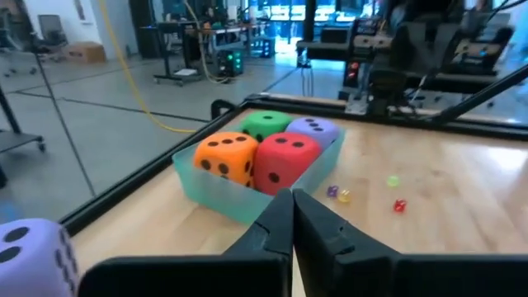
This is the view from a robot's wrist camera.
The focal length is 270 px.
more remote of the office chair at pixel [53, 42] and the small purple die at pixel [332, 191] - the office chair
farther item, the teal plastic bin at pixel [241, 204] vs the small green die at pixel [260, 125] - the small green die
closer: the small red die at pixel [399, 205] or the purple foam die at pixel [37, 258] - the purple foam die
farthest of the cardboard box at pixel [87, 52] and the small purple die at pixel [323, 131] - the cardboard box
